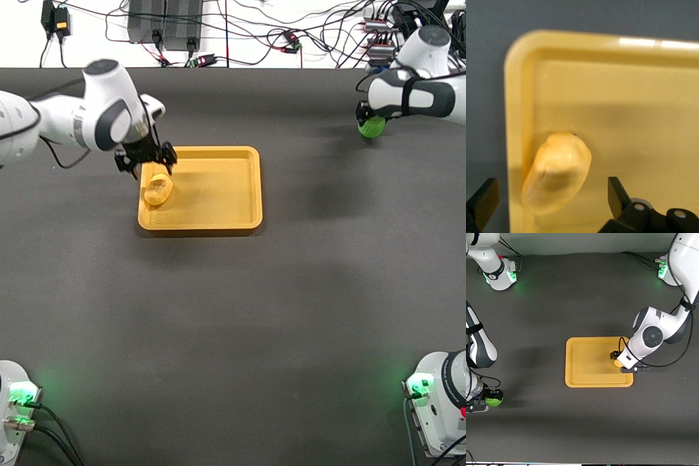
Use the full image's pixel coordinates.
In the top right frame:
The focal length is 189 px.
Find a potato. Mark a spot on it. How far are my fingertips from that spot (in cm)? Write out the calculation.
Where the fingertips would meet: pixel (553, 189), depth ≈ 16.4 cm
Potato: pixel (556, 173), depth ≈ 18.5 cm
Ahead = object depth - fingertip depth = 18.5 - 16.4 = 2.1 cm
Right of the fingertips ≈ 0.2 cm
Down from the fingertips ≈ -0.9 cm
Straight-line distance = √(ahead² + right² + down²) = √(2.1² + 0.2² + (-0.9)²) = 2.3 cm
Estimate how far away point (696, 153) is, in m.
0.25
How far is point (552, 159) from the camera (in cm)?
18.5
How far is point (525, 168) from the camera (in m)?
0.20
